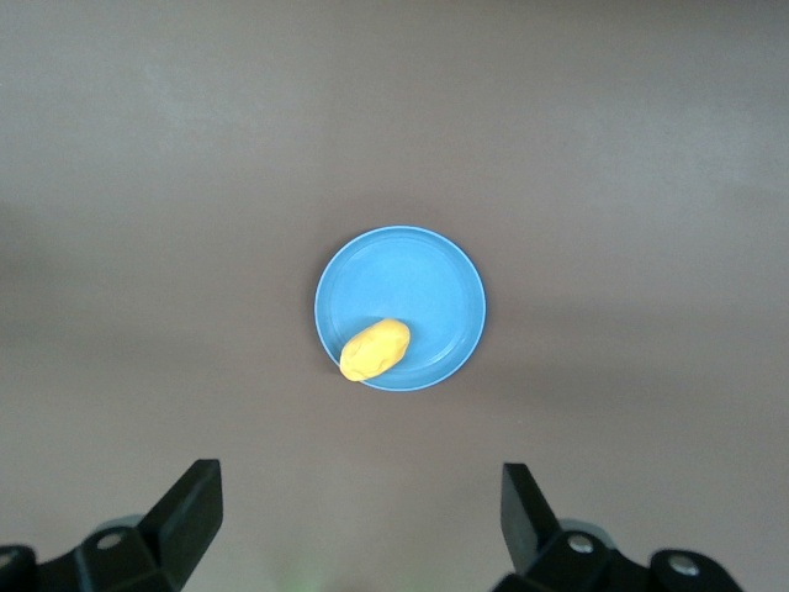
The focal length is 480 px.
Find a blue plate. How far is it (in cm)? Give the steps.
Pixel: (407, 274)
Edges: (331, 259), (469, 355)
Span in the image = sqrt((469 - 331)**2 + (355 - 259)**2) = 168 px
True span ~ 19.7 cm
Distance from the camera = focal length * true span / span in the image = 480 * 19.7 / 168 = 56.3 cm
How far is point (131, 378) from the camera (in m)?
0.591
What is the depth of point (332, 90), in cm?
51.8
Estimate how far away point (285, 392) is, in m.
0.599
